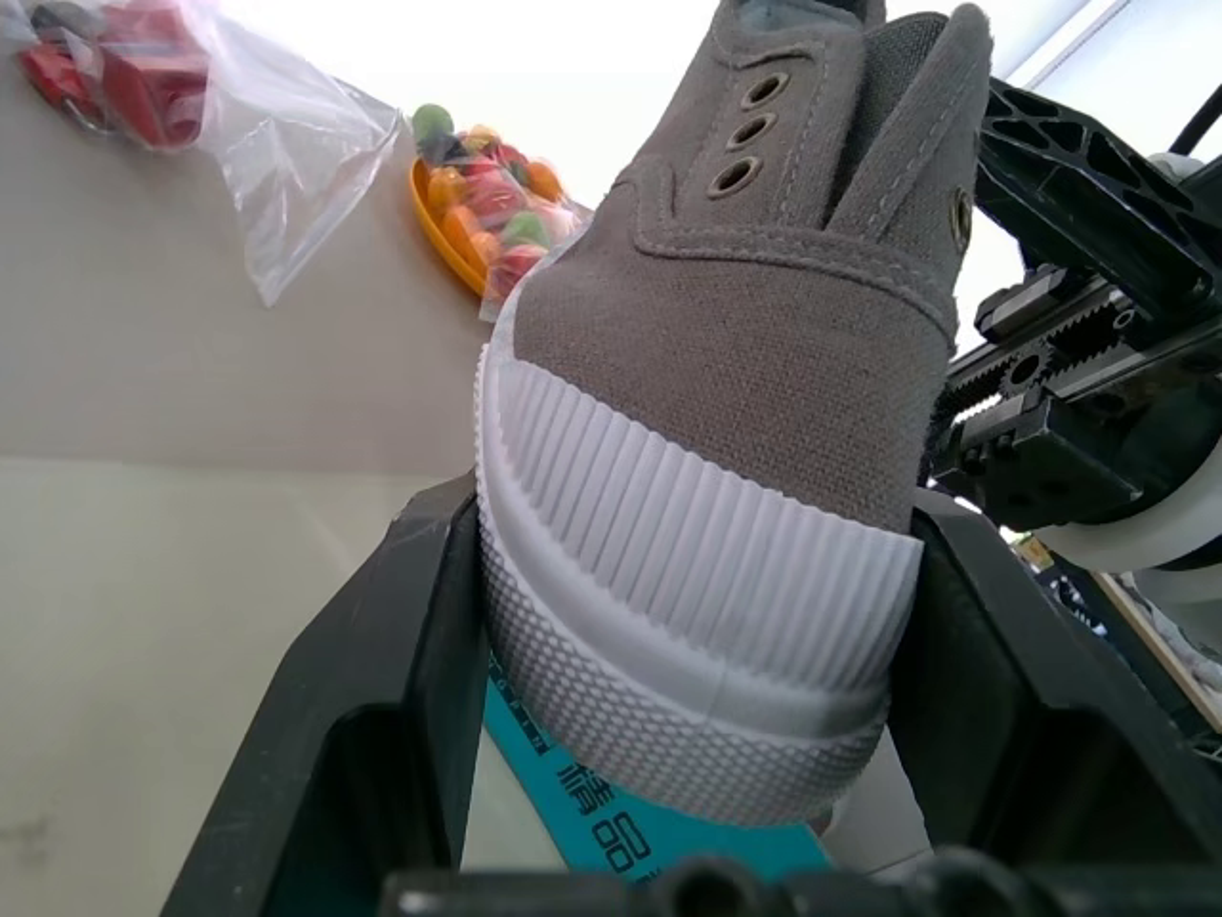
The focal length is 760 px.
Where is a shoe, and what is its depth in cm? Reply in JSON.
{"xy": [747, 365], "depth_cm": 7.3}
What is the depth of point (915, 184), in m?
0.082
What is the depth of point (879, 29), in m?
0.095
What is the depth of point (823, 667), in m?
0.070
